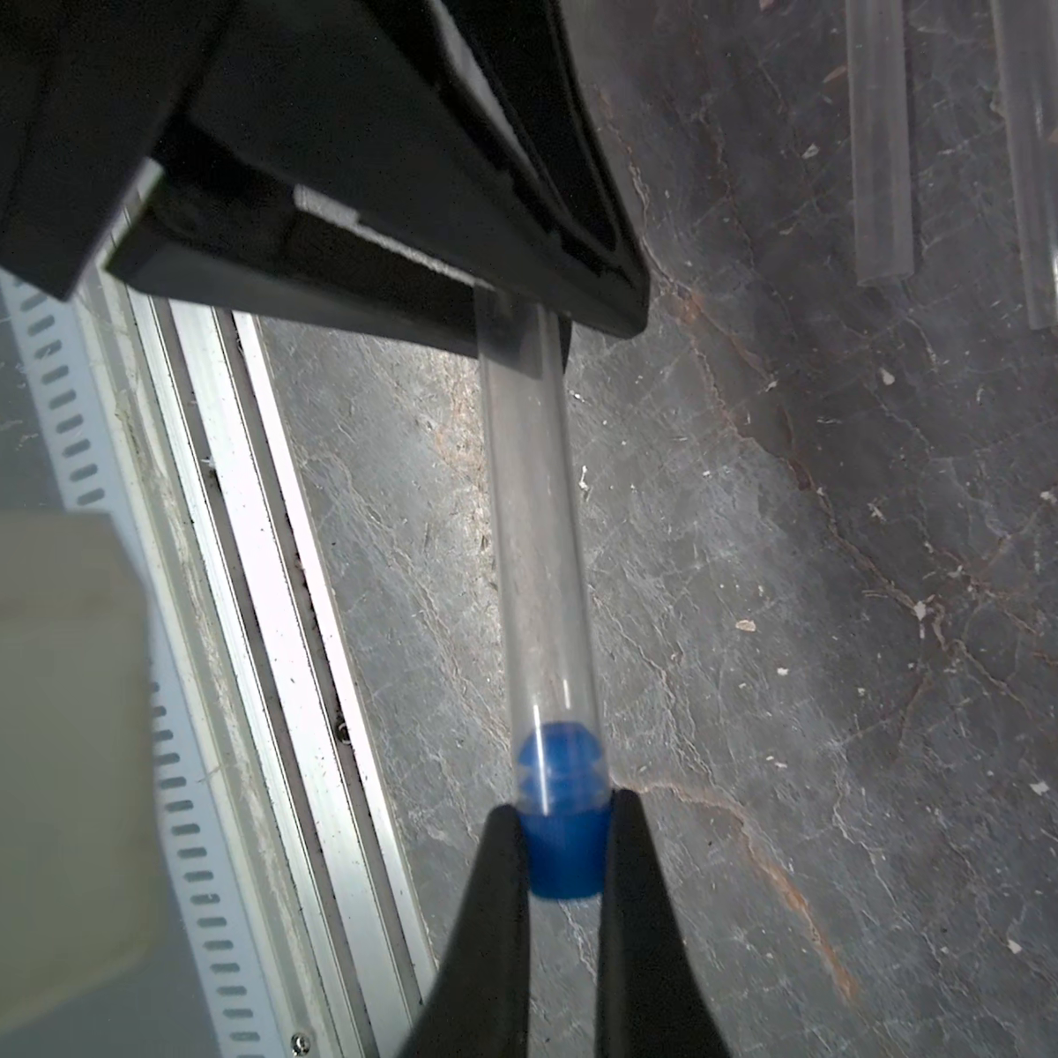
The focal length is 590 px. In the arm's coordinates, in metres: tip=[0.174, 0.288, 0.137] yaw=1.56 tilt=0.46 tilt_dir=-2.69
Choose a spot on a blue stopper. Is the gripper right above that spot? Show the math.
Blue stopper: pixel (558, 762)
Where the gripper would land: (626, 641)
Gap right in the image ≈ 0.003 m
Gap up in the image ≈ 0.018 m, ignoring height (the point only appears below the landing spot because of the viewpoint)
Image right, in the arm's axes = (cos(yaw), sin(yaw)) = (cos(1.56), sin(1.56)) = (0.011, 1.000)
Image up, in the arm's axes = (-sin(yaw), cos(yaw)) = (-1.000, 0.011)
Move = gap right × image right + gap up × image up = 0.003 × (0.011, 1.000) + 0.018 × (-1.000, 0.011) = (-0.018, 0.003) m
Goal = tip + move = (0.174, 0.288) + (-0.018, 0.003) = (0.156, 0.291) m
Length of the move = √((-0.018)² + 0.003²) = 0.018 m
Lined up (within 0.02 m)? 0.018 < 0.02, so yes
